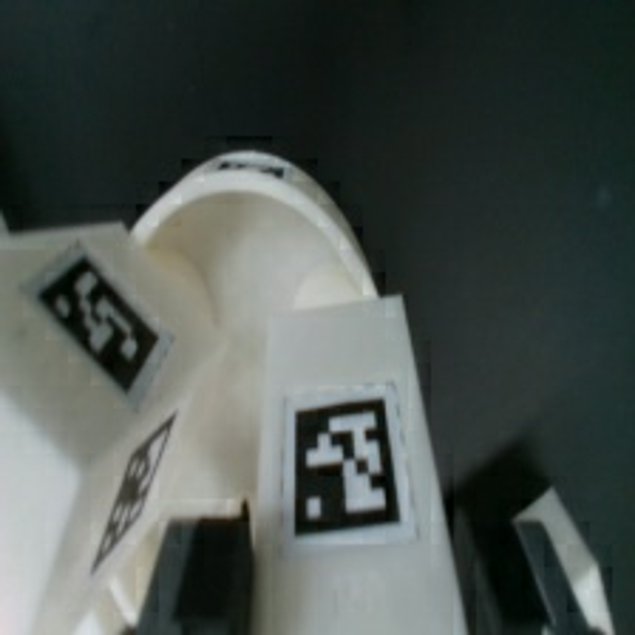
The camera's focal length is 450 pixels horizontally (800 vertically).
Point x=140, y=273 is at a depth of 122 millimeters.
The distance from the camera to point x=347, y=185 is 155 millimeters.
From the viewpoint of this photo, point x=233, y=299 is 152 millimeters away.
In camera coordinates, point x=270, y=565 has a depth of 79 millimeters.
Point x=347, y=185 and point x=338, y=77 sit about 20 millimeters from each other.
